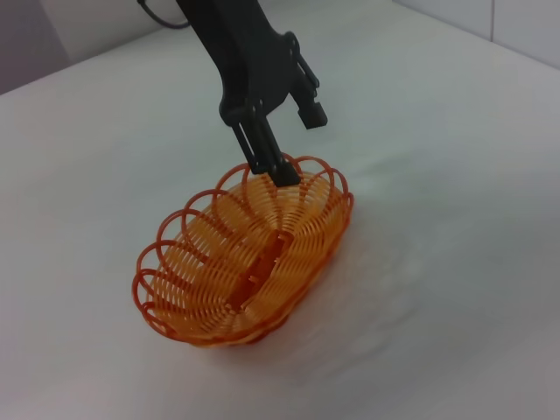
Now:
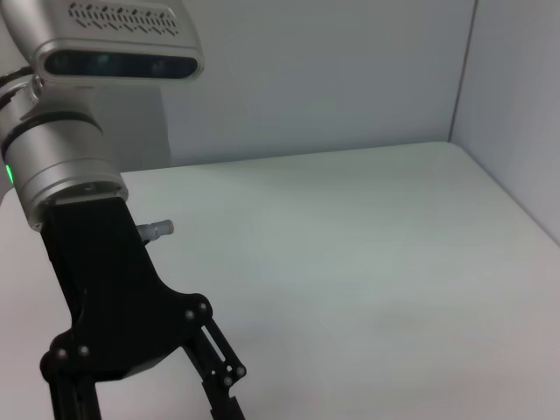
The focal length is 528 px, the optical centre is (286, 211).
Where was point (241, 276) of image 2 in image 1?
[157, 114]
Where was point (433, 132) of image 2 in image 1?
out of view
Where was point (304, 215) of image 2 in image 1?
[198, 62]
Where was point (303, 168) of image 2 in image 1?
[188, 33]
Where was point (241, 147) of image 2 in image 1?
[128, 33]
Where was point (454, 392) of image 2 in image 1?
[337, 120]
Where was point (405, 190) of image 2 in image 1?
[278, 19]
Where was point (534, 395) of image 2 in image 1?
[395, 102]
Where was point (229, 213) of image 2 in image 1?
[134, 81]
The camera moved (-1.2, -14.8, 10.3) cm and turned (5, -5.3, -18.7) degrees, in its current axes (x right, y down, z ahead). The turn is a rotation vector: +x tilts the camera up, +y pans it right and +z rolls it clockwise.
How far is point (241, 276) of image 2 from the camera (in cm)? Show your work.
In image 1: (157, 114)
Lens distortion: small
Corrected for the turn = (157, 114) rotated by (-5, 5.3, 18.7) degrees = (238, 134)
Disparity in y = 134 - 276 = -142 px
Pixels from centre = 134 - 211 = -77 px
Depth = (focal length * move down - pixels from centre * move ahead) / disparity = (528 * (-14.8) - (-77) * 10.3) / (-142) = (-7814.4 - (-793.1)) / (-142) = -7021.3 / (-142) = 49.4 cm
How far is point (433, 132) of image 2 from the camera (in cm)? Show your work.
In image 1: out of view, so can't triangulate
Estimated depth ~ 71.8 cm
